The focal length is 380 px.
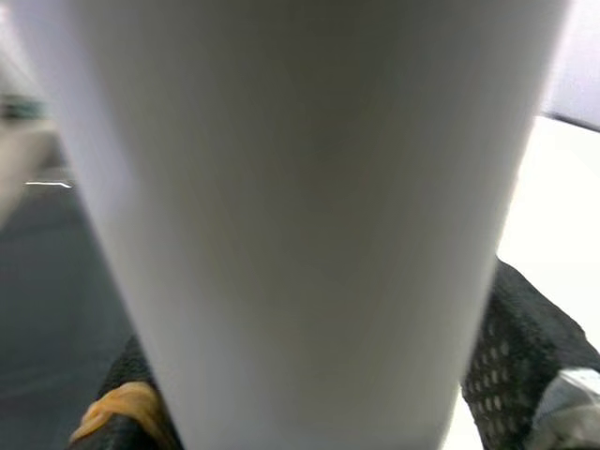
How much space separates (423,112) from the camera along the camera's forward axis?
41 mm

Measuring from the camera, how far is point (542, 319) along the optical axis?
62 millimetres

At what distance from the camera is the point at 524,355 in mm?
60

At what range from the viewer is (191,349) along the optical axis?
5.5 cm

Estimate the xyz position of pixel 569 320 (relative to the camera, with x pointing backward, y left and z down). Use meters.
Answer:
(-0.064, -0.045, 0.017)

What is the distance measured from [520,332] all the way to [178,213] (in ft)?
0.184

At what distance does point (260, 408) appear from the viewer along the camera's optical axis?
0.211 feet

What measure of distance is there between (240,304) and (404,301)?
0.070ft

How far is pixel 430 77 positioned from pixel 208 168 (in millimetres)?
26

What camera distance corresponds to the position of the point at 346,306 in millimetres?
50

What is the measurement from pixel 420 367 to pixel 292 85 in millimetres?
48

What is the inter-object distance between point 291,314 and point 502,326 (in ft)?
0.126

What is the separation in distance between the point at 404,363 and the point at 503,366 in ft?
0.063

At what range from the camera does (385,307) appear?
0.162ft

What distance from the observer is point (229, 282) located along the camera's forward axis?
4.8 cm

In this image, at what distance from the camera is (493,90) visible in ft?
0.138

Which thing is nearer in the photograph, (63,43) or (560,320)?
(63,43)

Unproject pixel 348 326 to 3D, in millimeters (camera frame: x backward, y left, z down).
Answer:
(-51, -6, 15)

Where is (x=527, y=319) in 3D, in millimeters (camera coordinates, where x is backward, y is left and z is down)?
(-62, -37, 16)

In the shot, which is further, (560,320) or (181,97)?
(560,320)
